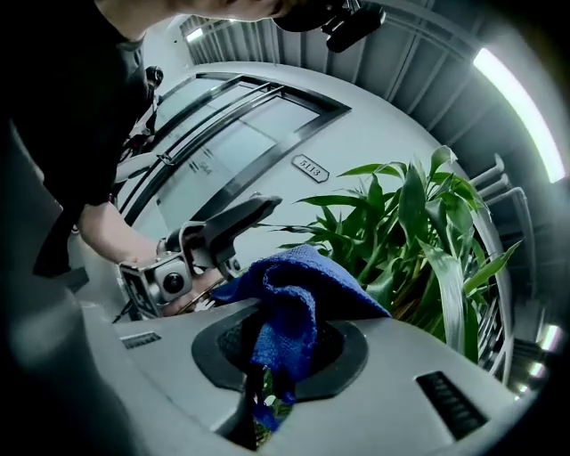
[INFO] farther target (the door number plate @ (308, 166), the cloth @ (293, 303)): The door number plate.
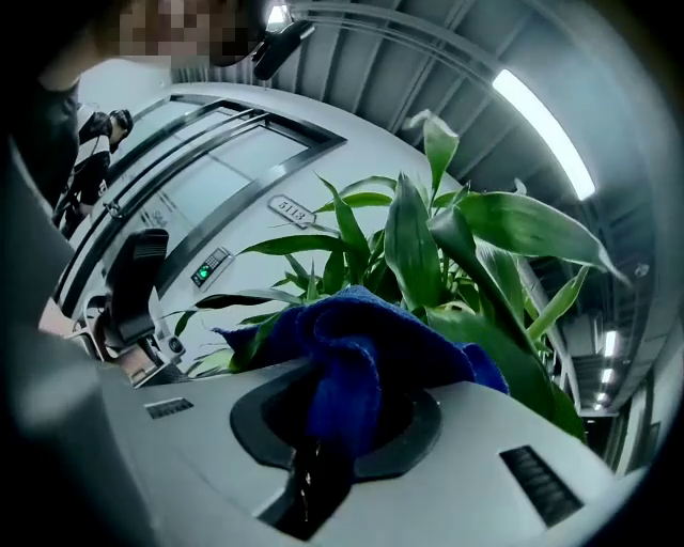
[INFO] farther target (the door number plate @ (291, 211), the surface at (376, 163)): The surface at (376, 163).
